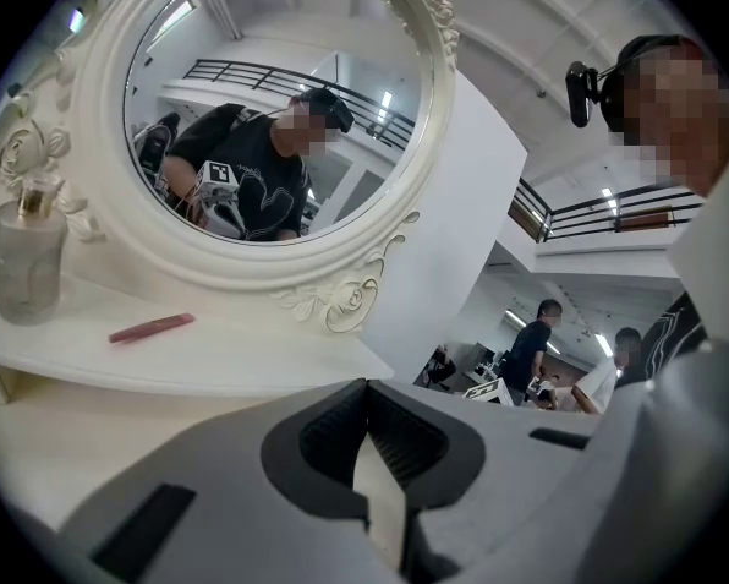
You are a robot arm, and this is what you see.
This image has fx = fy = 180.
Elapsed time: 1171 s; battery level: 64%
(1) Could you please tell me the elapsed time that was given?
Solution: The elapsed time given is 1171 s.
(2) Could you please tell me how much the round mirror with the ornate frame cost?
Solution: I'm sorry, but I can't tell the mirror's price from the photo.
(3) whats closer to the camera the shelf at [214, 359] or the spot at pixel [321, 280]
Solution: shelf at [214, 359]
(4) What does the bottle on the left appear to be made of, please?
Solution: Frosted or clear glass
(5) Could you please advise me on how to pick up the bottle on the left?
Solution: Grip it gently but securely around its body and keep it upright, as it looks like it could be breakable.
(6) How far away does the spot at pixel [357, 328] sit from the point where this was shot? Report lengths in cm. Leave out the unit.
Solution: 41.9
